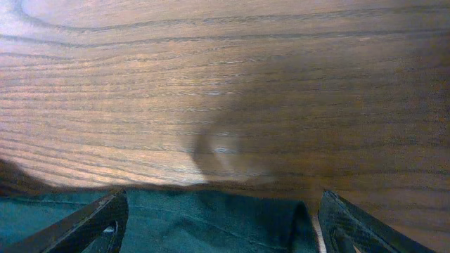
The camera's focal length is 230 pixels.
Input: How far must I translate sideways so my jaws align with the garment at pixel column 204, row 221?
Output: Left: 1.0 cm
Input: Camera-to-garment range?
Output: 11.9 cm
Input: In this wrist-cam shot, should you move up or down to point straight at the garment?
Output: Down
